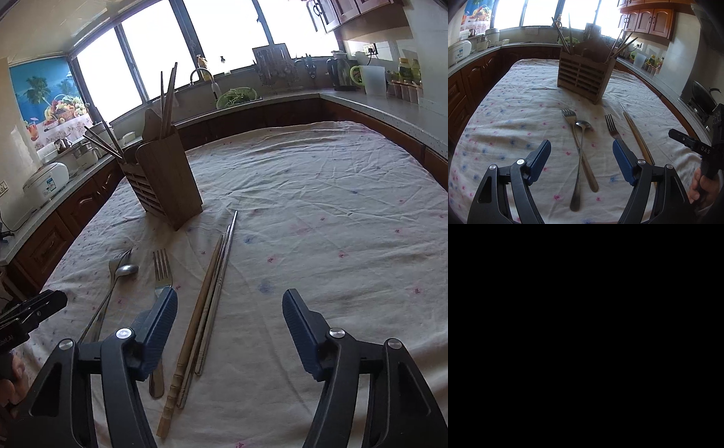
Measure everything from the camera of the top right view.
What's the as-the-crow-flies distance from the flowered tablecloth at <517, 107> to the fork at <576, 138>? 6 inches
Distance of the fork at <576, 138> from the lens? 8 inches
Estimate how far from the lens the flowered tablecloth at <517, 107> is. 9 inches
Camera-to-spoon at <580, 154> range? 7 inches
Which of these is closer to the viewer: the wooden utensil holder at <586, 76> or point <539, 37>? The wooden utensil holder at <586, 76>
